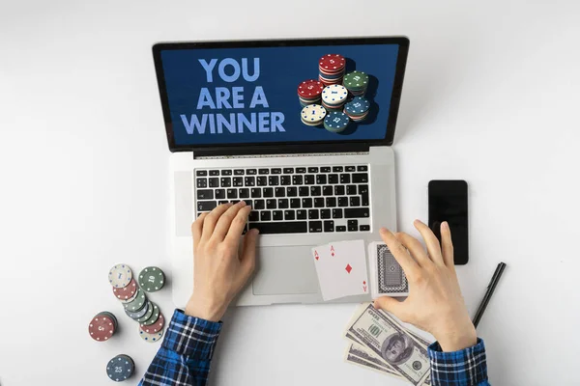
From this vantage point, how far off is the black pen?
119.3cm
How far does the plaid cuff located at (191,336) lie from the point of view of this shot?
113.6cm
how about the laptop, is it farther than 50cm from the camera
yep
What distance is the smartphone from the camera at?
120.2cm
How much distance separates the camera from the point at (191,329)?
113.5cm
Not the pixel distance, the real one: how far is the playing card located at (341,269) from the smartphone located at (450,213)?
20.0cm
camera to the laptop keyboard distance pls
118.5cm
Estimate how far from the lens the playing card located at (341,269) is.
117.9cm
